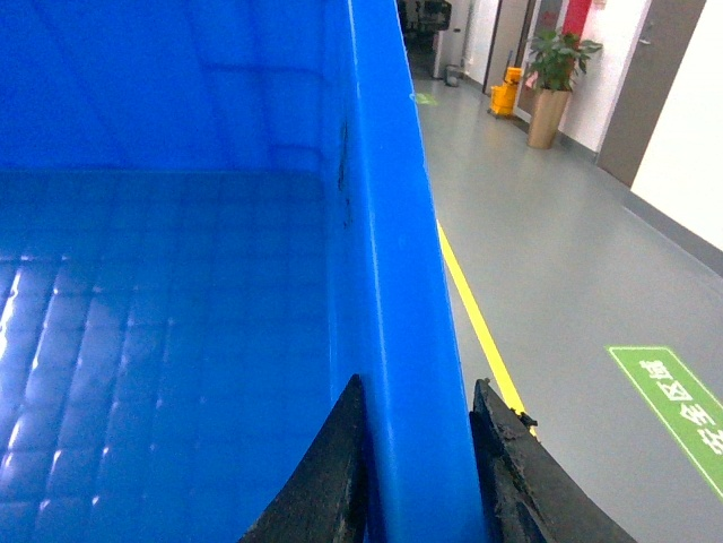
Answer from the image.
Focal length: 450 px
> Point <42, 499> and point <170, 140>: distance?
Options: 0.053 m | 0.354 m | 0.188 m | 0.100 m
0.188 m
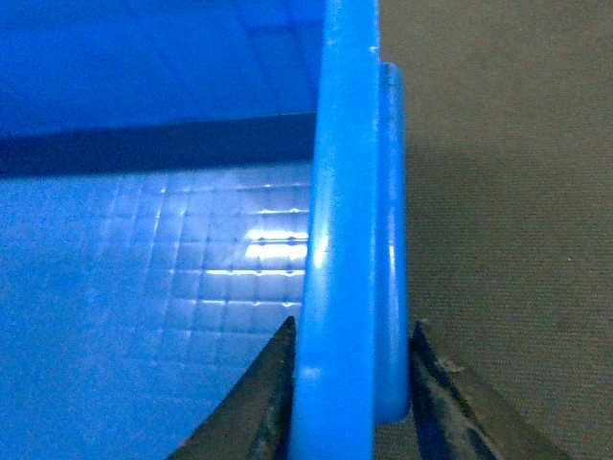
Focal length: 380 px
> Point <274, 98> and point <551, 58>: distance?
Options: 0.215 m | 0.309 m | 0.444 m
0.215 m
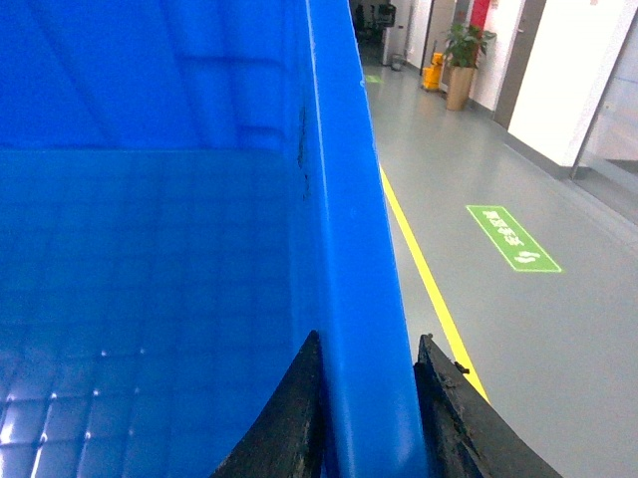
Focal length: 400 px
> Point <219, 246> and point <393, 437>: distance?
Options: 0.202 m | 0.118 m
0.202 m
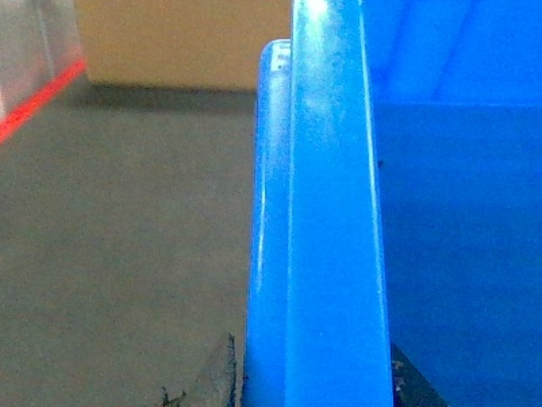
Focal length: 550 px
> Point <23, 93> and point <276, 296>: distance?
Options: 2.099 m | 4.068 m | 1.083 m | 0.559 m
1.083 m
